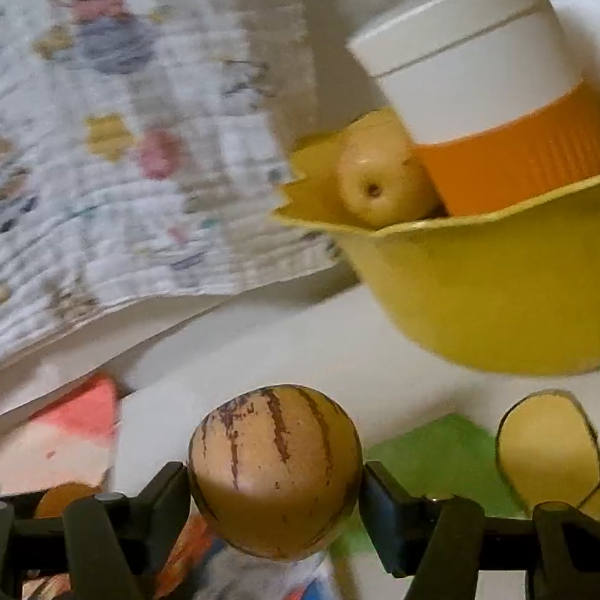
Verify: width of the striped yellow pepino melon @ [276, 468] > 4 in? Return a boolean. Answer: False
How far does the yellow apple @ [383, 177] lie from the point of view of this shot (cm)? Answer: I'd say 22.4 cm.
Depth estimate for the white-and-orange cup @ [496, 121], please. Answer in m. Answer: Estimated at 0.159 m.
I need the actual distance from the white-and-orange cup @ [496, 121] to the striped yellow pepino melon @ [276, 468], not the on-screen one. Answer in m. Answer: Roughly 0.135 m.
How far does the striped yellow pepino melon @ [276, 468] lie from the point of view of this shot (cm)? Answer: Around 12.5 cm.
